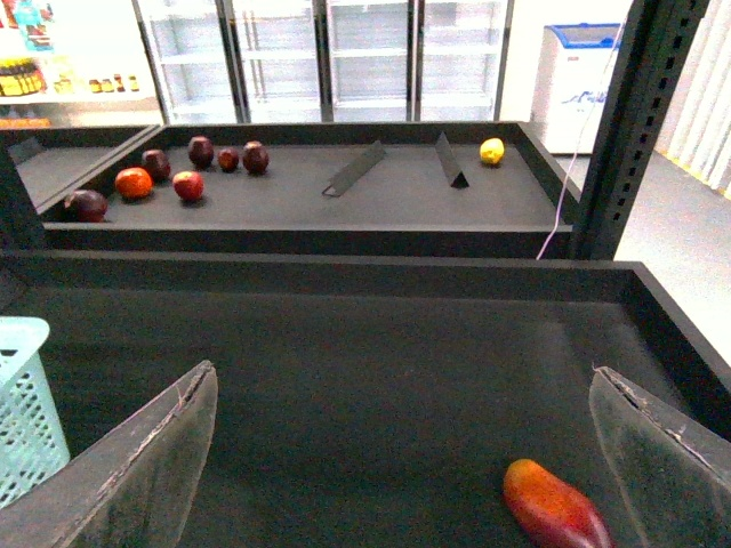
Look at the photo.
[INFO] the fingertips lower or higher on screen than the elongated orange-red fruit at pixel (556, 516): higher
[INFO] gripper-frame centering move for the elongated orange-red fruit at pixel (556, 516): right by 17.8 cm, down by 35.1 cm
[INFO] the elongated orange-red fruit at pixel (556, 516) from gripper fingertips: 43.7 cm
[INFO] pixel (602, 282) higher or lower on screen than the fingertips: higher
